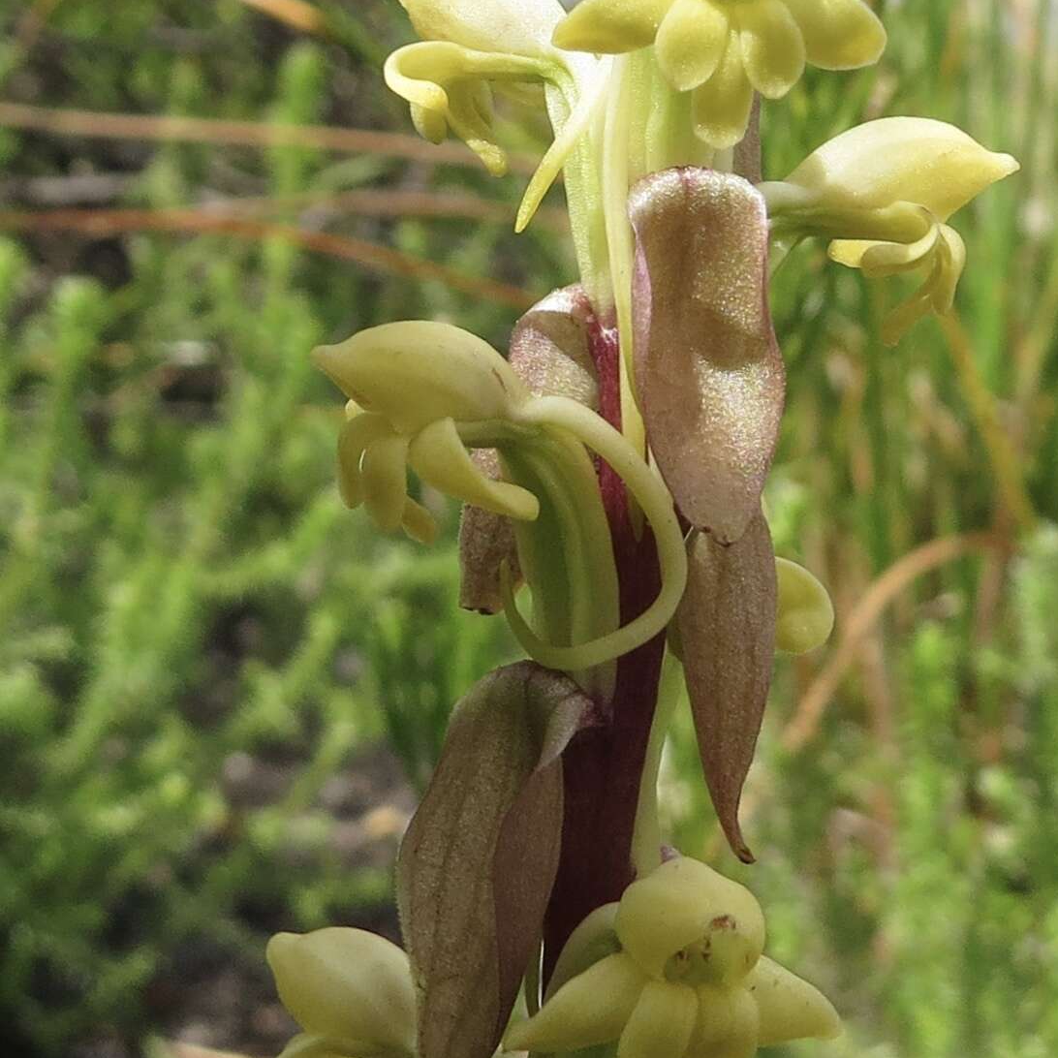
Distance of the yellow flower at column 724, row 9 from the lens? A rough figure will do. 109 mm
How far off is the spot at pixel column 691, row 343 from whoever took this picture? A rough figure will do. 109 mm
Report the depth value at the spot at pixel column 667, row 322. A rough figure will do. 110 mm
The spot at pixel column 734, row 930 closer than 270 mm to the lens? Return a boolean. True
